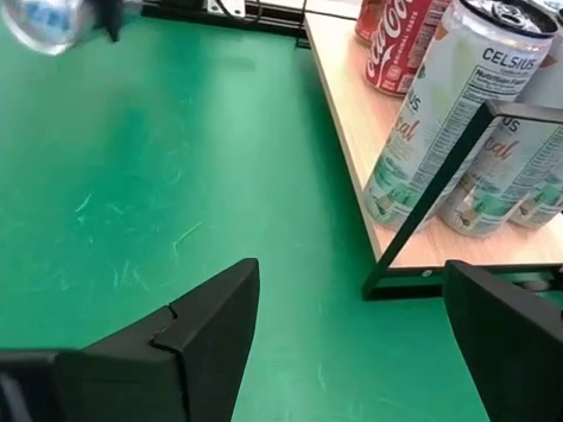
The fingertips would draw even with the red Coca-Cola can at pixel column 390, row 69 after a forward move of 13.0 inches.
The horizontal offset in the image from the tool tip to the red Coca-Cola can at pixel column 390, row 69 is 2.6 inches right.
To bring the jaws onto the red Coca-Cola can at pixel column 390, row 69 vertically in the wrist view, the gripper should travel 2.0 inches up.
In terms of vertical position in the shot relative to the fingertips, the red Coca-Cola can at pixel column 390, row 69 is further up.
